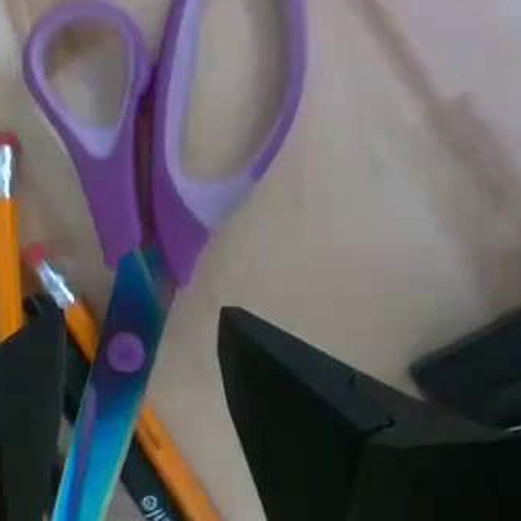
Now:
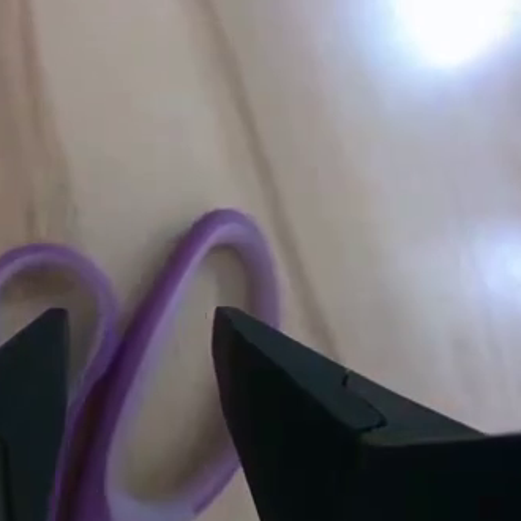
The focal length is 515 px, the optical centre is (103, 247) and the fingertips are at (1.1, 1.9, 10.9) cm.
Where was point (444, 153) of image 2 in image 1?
out of view
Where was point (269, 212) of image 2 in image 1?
out of view
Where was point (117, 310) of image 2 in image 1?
[146, 33]
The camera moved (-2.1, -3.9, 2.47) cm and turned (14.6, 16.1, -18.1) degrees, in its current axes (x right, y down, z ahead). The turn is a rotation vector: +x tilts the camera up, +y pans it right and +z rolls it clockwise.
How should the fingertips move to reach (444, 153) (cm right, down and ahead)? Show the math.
Match in image 1: out of view, so can't triangulate
Depth by eye ≈ 16.0 cm
Right of the camera ≈ 10.8 cm
Down from the camera ≈ -3.0 cm
From the fingertips = (right, down, depth) - fingertips = (10.8, -3.0, 16.0) - (1.1, 1.9, 10.9) = (9.7, -4.9, 5.1) cm
If I closed now, would that point be between the fingertips? no
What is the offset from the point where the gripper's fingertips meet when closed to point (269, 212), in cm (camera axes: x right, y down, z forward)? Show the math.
Match in image 1: out of view, so can't triangulate
Depth by eye ≈ 14.6 cm
Right of the camera = (x - centre x) · depth / focal length = (269 - 103) · 14.6 / 515 = 4.7 cm
Down from the camera = (y - centre y) · depth / focal length = (212 - 247) · 14.6 / 515 = -1.0 cm
From the fingertips = (right, down, depth) - fingertips = (4.7, -1.0, 14.6) - (1.1, 1.9, 10.9) = (3.6, -2.9, 3.7) cm
If I closed now, would that point be between the fingertips? no
